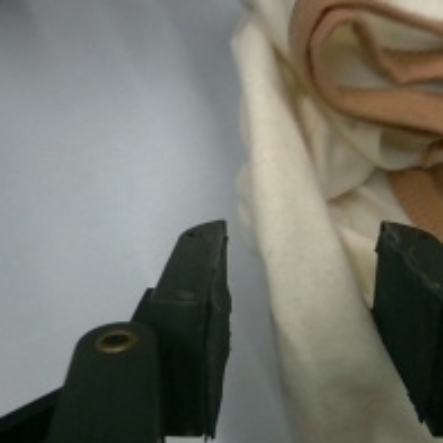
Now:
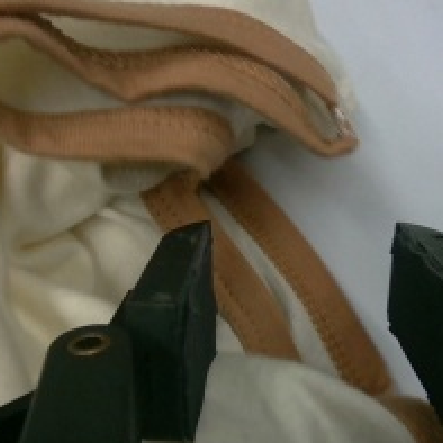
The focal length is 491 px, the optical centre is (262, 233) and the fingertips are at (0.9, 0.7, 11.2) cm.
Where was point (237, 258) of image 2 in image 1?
out of view
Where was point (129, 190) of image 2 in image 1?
[390, 165]
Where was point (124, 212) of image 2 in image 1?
[374, 190]
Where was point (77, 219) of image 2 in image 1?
[345, 189]
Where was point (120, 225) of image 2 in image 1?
[368, 202]
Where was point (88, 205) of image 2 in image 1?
[355, 178]
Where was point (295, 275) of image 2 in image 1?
out of view
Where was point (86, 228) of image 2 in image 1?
[342, 201]
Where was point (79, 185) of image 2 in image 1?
[352, 159]
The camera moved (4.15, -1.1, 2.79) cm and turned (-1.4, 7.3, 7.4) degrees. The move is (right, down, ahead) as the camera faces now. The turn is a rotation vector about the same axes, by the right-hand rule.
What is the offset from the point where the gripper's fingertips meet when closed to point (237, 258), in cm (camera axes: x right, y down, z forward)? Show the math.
In image 1: out of view, so can't triangulate
Estimated depth ≈ 10.9 cm
Right of the camera = (x − centre x) × depth / focal length = (237 − 262) × 10.9 / 491 = -0.6 cm
Down from the camera = (y − centre y) × depth / focal length = (258 − 233) × 10.9 / 491 = 0.6 cm
Offset = (right, down, depth) − fingertips = (-0.6, 0.6, 10.9) − (0.9, 0.7, 11.2) = (-1.5, -0.1, -0.3) cm
Between the fingers? yes
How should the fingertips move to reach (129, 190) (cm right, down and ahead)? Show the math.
In image 1: (390, 165)
Lens distortion: small
Without the rotation = (390, 165) rotated by (1.4, -7.3, -7.4) degrees = (315, 143)
Disparity in x = 315 − 129 = 186 px
Pixels from centre = 315 − 262 = 53 px
Depth = (focal length × move right − pixels from centre × move ahead) / disparity = (491 × 4.15 − 53 × 2.79) / 186 = (2037.65 − 147.87) / 186 = 1889.78 / 186 = 10.2 cm
Right of the camera = (x − centre x) × depth / focal length = (129 − 262) × 10.2 / 491 = -2.8 cm
Down from the camera = (y − centre y) × depth / focal length = (190 − 233) × 10.2 / 491 = -0.9 cm
Offset = (right, down, depth) − fingertips = (-2.8, -0.9, 10.2) − (0.9, 0.7, 11.2) = (-3.7, -1.6, -1.0) cm
Between the fingers? maybe
